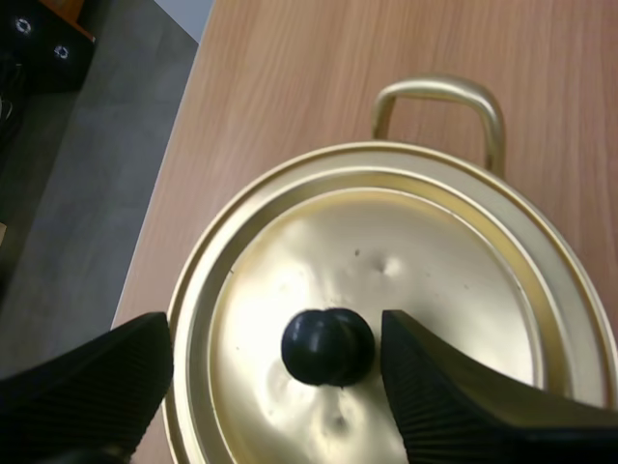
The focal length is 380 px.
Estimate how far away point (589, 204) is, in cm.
18.3
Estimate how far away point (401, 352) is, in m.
0.095
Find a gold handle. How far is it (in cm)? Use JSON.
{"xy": [432, 86], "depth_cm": 13.4}
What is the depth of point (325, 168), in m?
0.156
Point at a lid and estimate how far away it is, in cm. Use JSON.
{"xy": [368, 227], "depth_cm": 14.8}
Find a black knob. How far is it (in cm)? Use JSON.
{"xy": [326, 345], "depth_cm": 11.2}
